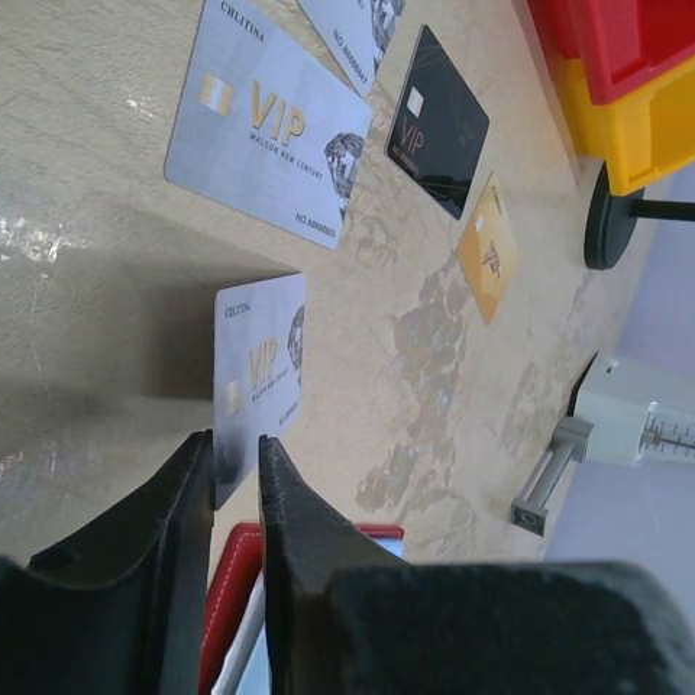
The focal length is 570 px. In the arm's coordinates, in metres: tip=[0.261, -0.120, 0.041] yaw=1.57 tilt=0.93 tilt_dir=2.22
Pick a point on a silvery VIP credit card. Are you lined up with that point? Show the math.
Silvery VIP credit card: at (271, 129)
Where the gripper would land if lowered vertically: (160, 409)
Gap right in the picture ≈ 0.046 m
Gap up in the picture ≈ 0.079 m
Picture right, in the arm's axes = (cos(yaw), sin(yaw)) = (cos(1.57), sin(1.57)) = (0.001, 1.000)
Picture up, in the arm's axes = (-sin(yaw), cos(yaw)) = (-1.000, 0.001)
Move = gap right × picture right + gap up × picture up = 0.046 × (0.001, 1.000) + 0.079 × (-1.000, 0.001) = (-0.079, 0.046) m
Goal = tip + move = (0.261, -0.120) + (-0.079, 0.046) = (0.182, -0.074) m
Length of the move = √((-0.079)² + 0.046²) = 0.091 m
Lined up (within 0.02 m)? 0.091 ≥ 0.02, so no
